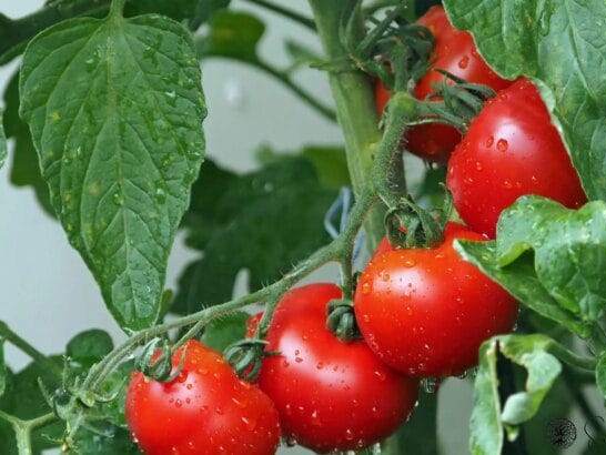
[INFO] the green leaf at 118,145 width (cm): 6.2
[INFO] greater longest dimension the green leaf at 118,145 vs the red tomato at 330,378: green leaf
